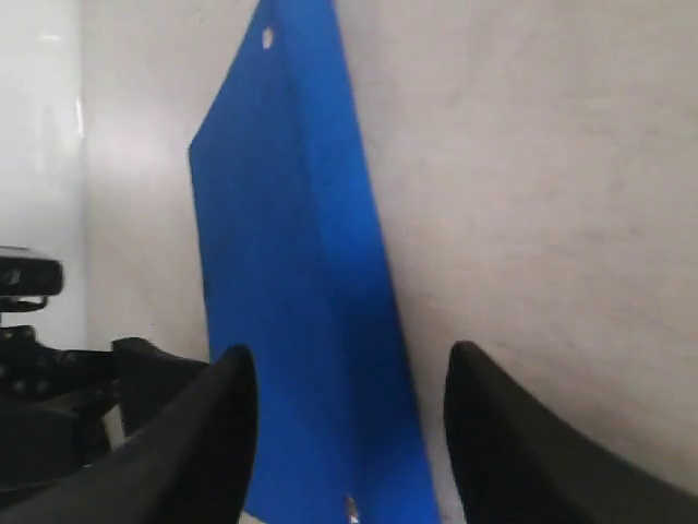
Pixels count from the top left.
point column 419, row 131 or point column 123, row 284 nearer to camera
Use a full sentence.
The nearer to the camera, of point column 419, row 131 and point column 123, row 284, is point column 419, row 131.
Compute the depth of point column 669, row 376 in camera coordinates. I need it in millimetres. Use a full sentence.
Seen from the camera, point column 669, row 376 lies at a depth of 91 millimetres.
Judging from the image, how far is point column 123, row 284 from point column 550, row 257? I need it in millimetres. Use a full sentence.
A string stretched from point column 123, row 284 to point column 550, row 257 would measure 557 millimetres.
For this image, is point column 512, row 405 less than 50 millimetres away from the camera? Return a boolean.
False
how far away is point column 301, row 283 from point column 669, row 376
I need it in millimetres. Use a full sentence.
The Euclidean distance from point column 669, row 376 to point column 301, row 283 measures 108 millimetres.
Measure the straight-line distance from point column 512, row 405 to point column 92, row 58. I need it in millimetres. Use a full sentence.
In the real scene, point column 512, row 405 and point column 92, row 58 are separated by 813 millimetres, point to point.
Distance of point column 550, row 257 from the lens? I need it in millimetres. Use a full sentence.
From the viewpoint of this photo, point column 550, row 257 is 111 millimetres away.
